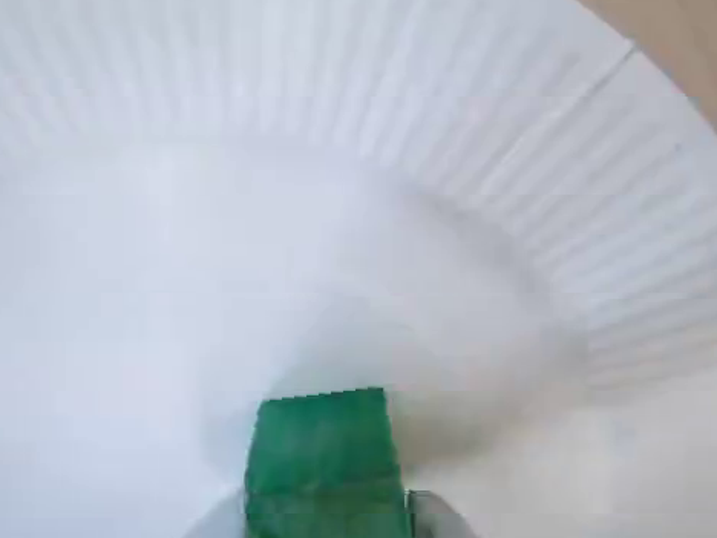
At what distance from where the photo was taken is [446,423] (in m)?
0.107

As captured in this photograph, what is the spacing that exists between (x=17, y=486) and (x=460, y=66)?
0.367 ft

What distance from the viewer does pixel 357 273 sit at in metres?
0.092

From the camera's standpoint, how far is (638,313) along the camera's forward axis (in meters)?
0.099

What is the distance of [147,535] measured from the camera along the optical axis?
0.355 feet

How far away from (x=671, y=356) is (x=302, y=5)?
3.34 inches

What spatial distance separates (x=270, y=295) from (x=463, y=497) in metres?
0.061

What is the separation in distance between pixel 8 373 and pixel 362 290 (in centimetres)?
6.6

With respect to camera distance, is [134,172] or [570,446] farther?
[570,446]

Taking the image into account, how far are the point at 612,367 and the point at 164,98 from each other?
0.090 metres

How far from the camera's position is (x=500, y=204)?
0.297 feet

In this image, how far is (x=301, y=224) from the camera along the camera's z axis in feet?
0.285

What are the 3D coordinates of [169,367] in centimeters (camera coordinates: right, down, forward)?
(-3.5, 1.8, 9.3)

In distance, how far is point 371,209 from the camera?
3.46 inches

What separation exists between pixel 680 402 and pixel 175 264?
92 millimetres

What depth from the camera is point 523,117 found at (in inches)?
3.35

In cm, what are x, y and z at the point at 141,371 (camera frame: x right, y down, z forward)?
(-4.0, 1.9, 9.3)

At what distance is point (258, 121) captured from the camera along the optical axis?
79 mm

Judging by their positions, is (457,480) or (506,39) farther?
(457,480)

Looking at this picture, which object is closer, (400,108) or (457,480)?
(400,108)

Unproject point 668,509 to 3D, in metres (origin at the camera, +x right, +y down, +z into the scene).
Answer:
(0.058, 0.046, 0.110)
